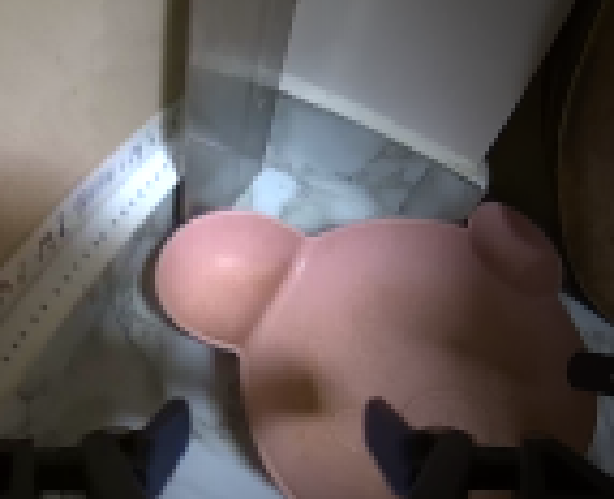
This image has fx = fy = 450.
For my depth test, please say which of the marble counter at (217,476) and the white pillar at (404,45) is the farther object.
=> the white pillar
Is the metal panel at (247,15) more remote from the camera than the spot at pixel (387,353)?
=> no
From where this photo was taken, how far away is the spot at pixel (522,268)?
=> approximately 25.5cm
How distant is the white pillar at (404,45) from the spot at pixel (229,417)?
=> approximately 19.8cm
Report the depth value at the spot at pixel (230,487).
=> approximately 16.1cm
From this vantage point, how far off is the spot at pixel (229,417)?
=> approximately 18.0cm
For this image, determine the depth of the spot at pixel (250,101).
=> approximately 20.9cm
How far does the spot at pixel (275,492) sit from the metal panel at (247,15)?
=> approximately 19.2cm
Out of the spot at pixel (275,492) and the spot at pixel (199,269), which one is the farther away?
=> the spot at pixel (199,269)
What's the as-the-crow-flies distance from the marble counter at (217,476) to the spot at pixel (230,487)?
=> approximately 0.7cm
